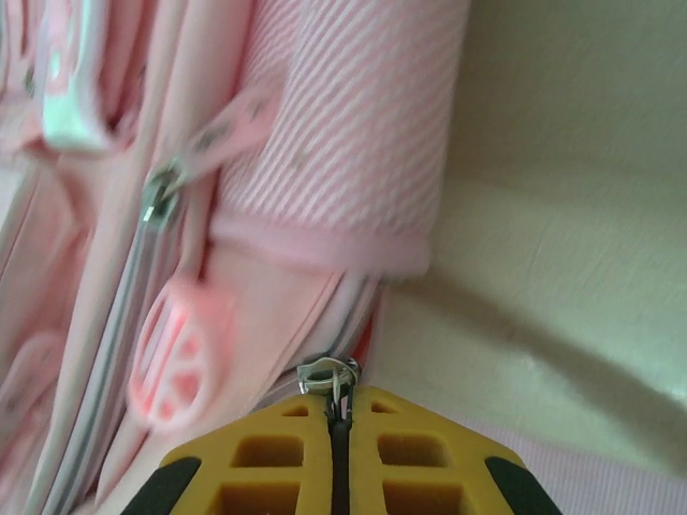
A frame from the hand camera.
Input: Compare the depth of the spot at (674, 133) and the spot at (508, 303). Which is farther?
Output: spot at (508, 303)
Input: In the actual world, the spot at (674, 133) is how far from the spot at (511, 462) (m)?
Output: 0.097
Input: Give me the range from the camera to the spot at (552, 267). In m, please.
Output: 0.136
Input: Give me the depth of the spot at (640, 412). In m, please.
Output: 0.127
Input: Compute the depth of the spot at (331, 388) in camera coordinates. In m, please.
Output: 0.085
Input: Given the spot at (511, 462) and the spot at (522, 374), return the one farther from the camera.
Output: spot at (522, 374)
Input: Find the distance between the spot at (522, 374) and the spot at (508, 303). In m, please.
Output: 0.027
